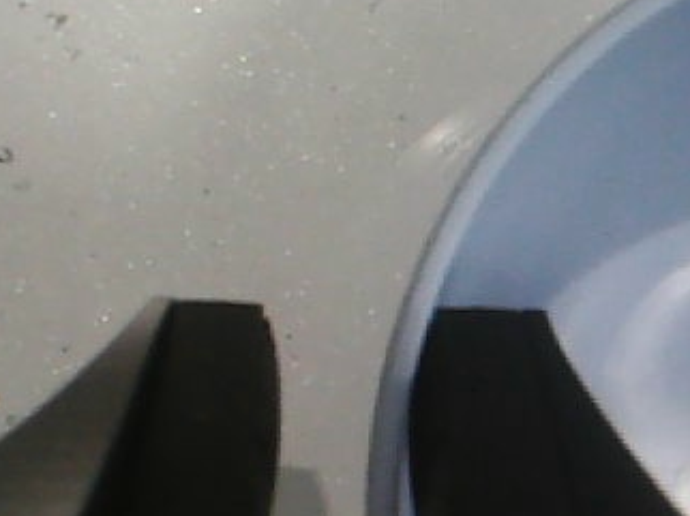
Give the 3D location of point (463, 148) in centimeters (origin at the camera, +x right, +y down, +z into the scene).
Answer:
(1.9, -1.7, 16.6)

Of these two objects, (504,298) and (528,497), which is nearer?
(528,497)

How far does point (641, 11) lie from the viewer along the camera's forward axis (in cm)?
11.6

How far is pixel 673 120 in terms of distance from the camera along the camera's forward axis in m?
0.144

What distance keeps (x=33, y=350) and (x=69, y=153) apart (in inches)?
1.17

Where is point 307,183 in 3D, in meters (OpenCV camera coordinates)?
(-0.006, -0.012, 0.163)

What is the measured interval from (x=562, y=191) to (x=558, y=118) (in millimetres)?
22

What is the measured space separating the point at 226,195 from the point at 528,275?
0.047 m

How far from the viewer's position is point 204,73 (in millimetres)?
162

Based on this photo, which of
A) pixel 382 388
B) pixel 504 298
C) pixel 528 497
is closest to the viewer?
pixel 528 497

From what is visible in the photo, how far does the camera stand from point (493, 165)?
0.113m

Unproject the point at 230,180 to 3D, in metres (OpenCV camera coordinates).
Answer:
(-0.018, -0.012, 0.162)

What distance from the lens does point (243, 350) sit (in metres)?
0.107

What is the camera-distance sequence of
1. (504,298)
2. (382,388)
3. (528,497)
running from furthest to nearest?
1. (504,298)
2. (382,388)
3. (528,497)

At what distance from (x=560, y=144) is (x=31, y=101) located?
8.1 cm

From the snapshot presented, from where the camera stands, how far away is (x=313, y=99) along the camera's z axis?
163 mm

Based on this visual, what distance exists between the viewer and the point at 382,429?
0.368ft

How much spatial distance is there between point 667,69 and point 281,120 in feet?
0.195

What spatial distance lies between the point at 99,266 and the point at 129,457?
0.247ft

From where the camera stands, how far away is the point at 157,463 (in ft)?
0.298

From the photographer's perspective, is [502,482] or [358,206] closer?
[502,482]

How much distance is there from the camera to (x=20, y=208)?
16.0cm
